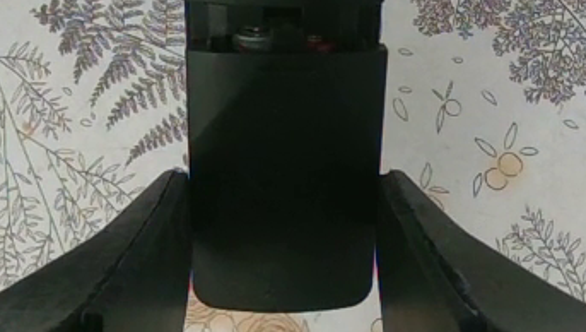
Under 0.2 meters from the camera, the spot at <62, 77>? Answer in JSON. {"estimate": false}
Can you tell how far the spot at <221, 136> is from the camera? (Unit: m) Answer in JSON. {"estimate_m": 0.137}
Can you measure the spot at <125, 55> to the spot at <561, 60>? (Unit: m) Answer in JSON. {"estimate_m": 0.181}
Which of the two, the spot at <561, 60> or the spot at <146, 257>, is further from the camera? Answer in JSON. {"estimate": "spot at <561, 60>"}
Is it the spot at <433, 182> or the spot at <205, 117> that's farther from the camera? Answer in JSON. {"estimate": "spot at <433, 182>"}
How far away does the spot at <125, 55> sit from the point where this was shot? (Unit: m) Answer in JSON. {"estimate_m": 0.318}
Measure the straight-line distance from the spot at <205, 117> to the spot at <221, 136>. (Unit: m) Answer in JSON. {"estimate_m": 0.005}
